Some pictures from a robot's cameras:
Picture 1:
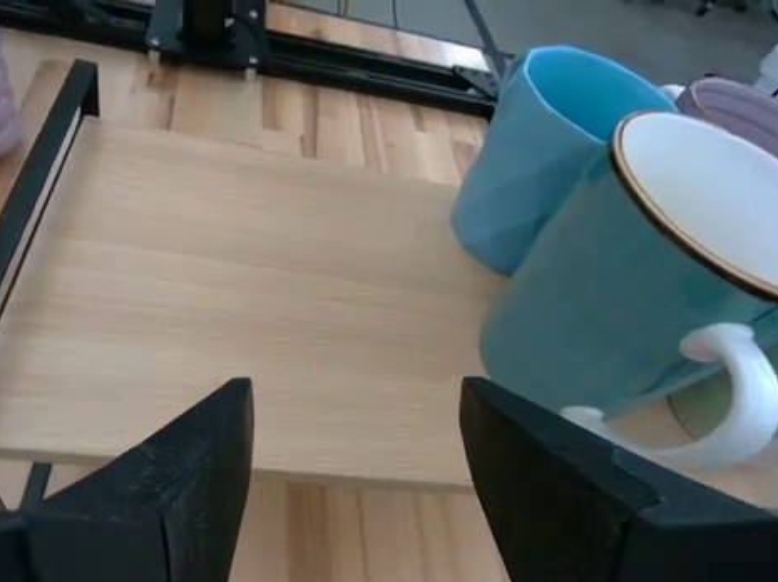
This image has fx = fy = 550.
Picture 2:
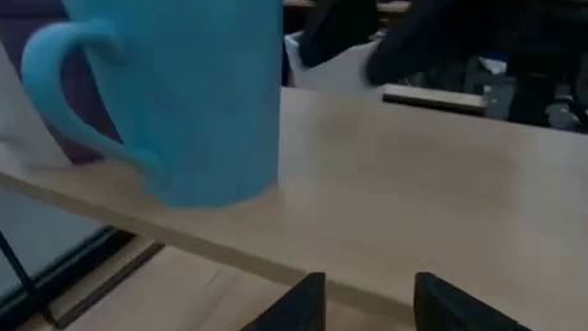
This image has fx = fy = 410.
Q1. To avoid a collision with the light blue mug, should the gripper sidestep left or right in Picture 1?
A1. left

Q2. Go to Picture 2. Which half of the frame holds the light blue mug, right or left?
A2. left

